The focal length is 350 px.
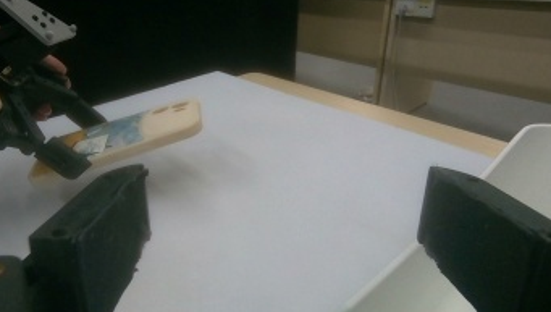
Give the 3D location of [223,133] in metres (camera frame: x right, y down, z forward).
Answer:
(-0.070, -0.030, 0.469)

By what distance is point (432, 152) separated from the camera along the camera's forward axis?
1.370 ft

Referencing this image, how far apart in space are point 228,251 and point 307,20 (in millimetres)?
1968

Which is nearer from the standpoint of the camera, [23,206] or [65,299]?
[65,299]

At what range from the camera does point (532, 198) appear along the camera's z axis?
0.843 ft

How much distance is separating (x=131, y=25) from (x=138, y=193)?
1264mm

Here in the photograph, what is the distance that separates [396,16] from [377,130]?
1412mm

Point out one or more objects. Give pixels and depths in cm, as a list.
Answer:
- case (131, 131): 32.8 cm
- long white tray (548, 139): 24.5 cm

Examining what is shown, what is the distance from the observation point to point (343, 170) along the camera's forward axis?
385 mm

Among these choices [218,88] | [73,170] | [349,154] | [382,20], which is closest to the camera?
[73,170]

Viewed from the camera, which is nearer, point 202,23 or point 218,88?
point 218,88

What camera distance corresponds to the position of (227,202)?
13.28 inches

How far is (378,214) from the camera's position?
321mm

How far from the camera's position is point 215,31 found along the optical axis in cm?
153.0

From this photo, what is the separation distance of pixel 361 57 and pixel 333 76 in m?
0.733

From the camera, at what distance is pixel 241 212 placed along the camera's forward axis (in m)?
0.324

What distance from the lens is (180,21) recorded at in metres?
1.349

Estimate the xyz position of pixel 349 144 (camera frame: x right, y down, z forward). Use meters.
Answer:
(0.090, -0.014, 0.437)
